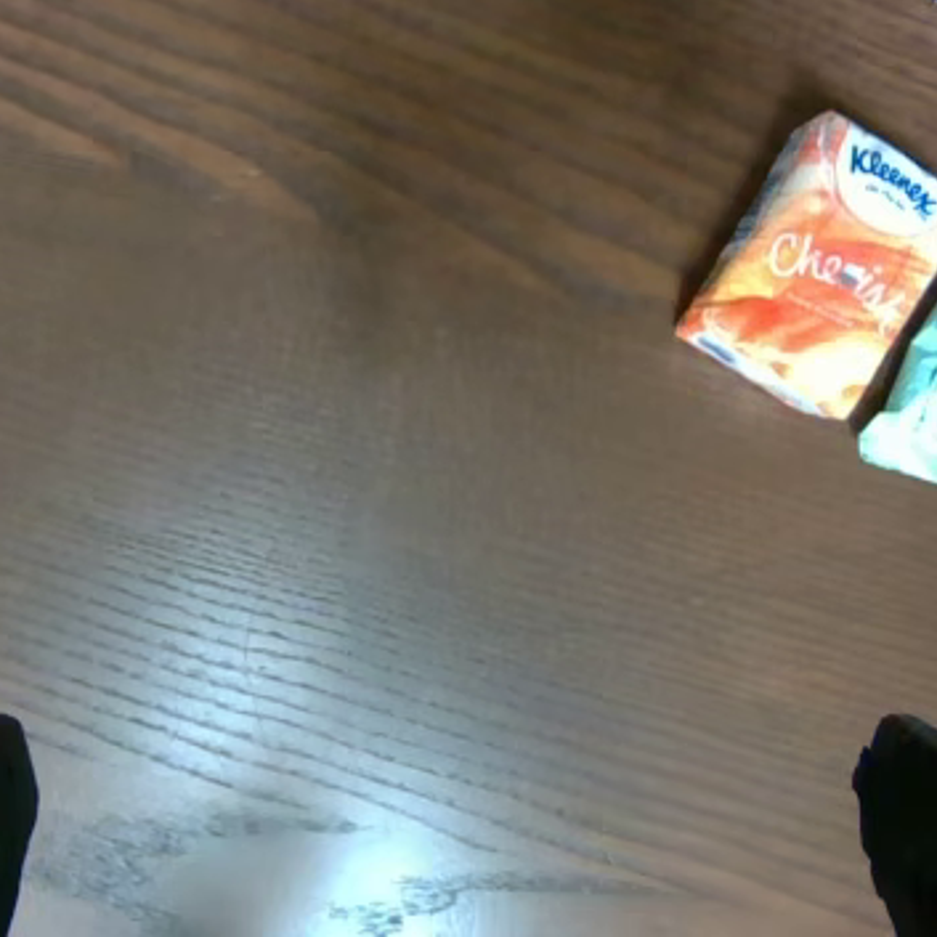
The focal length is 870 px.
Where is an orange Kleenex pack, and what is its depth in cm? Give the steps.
Location: (853, 224)
Edges: (756, 380), (897, 152)
Size in pixels = √((897 - 756)² + (380 - 152)²) = 268 px
Real size ≈ 7.4 cm
Distance = focal length · real size / size in pixels = 870 · 7.4 / 268 = 24.0 cm
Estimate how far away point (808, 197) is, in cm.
24.0
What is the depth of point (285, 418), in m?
0.27
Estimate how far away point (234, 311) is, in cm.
26.4
